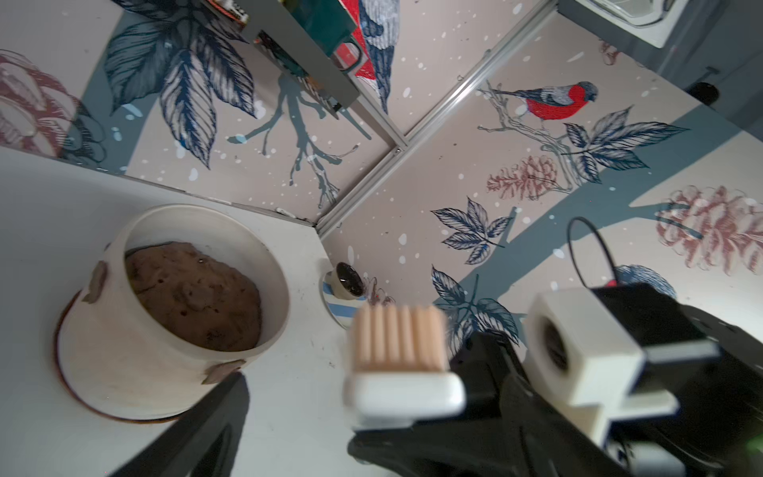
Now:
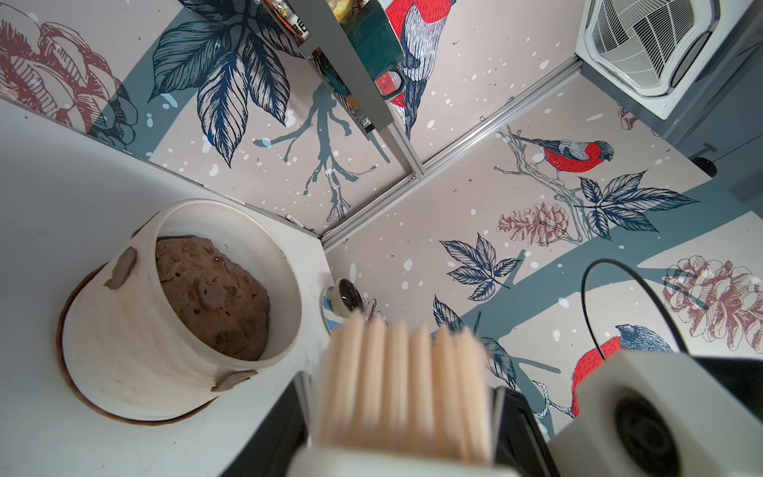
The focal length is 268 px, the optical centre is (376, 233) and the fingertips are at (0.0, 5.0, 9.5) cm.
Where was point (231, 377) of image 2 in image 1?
[219, 369]
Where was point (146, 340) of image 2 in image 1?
[131, 347]
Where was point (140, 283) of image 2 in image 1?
[114, 293]
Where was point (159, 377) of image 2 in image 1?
[152, 378]
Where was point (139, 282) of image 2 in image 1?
[113, 292]
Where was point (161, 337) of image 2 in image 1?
[144, 342]
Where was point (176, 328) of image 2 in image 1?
[156, 331]
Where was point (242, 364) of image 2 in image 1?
[229, 355]
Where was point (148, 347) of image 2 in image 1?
[134, 353]
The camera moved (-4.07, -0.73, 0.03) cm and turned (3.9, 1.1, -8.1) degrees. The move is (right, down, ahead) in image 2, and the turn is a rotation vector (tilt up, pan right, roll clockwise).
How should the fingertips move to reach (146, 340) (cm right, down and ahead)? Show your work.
Match in image 1: (131, 347)
Lens distortion: small
Corrected for the turn = (131, 347) rotated by (-3.9, -1.1, 8.1) degrees = (99, 333)
Parallax in x = 99 − 146 = -47 px
Pixels from centre = 99 − 376 = -277 px
Depth = (focal length × move right − pixels from centre × move ahead) / parallax = (268 × (-4.07) − (-277) × 0.03) / (-47) = (-1090.76 − (-8.31)) / (-47) = -1082.45 / (-47) = 23.0 cm
Right of the camera ≈ -19.8 cm
Down from the camera ≈ 8.7 cm
Offset = (right, down, depth) − fingertips = (-19.8, 8.7, 23.0) − (0.0, 5.0, 9.5) = (-19.8, 3.7, 13.5) cm
Would the fingertips close on that exact spot? no
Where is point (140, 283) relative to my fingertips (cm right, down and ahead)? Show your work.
Match in image 1: (114, 293)
Lens distortion: small
Corrected for the turn = (114, 293) rotated by (-3.9, -1.1, 8.1) degrees = (93, 274)
Parallax in x = 93 − 140 = -47 px
Pixels from centre = 93 − 376 = -283 px
Depth = (focal length × move right − pixels from centre × move ahead) / parallax = (268 × (-4.07) − (-283) × 0.03) / (-47) = (-1090.76 − (-8.49)) / (-47) = -1082.27 / (-47) = 23.0 cm
Right of the camera ≈ -20.3 cm
Down from the camera ≈ 4.0 cm
Offset = (right, down, depth) − fingertips = (-20.3, 4.0, 23.0) − (0.0, 5.0, 9.5) = (-20.3, -1.0, 13.5) cm
Would the fingertips close on that exact spot? no
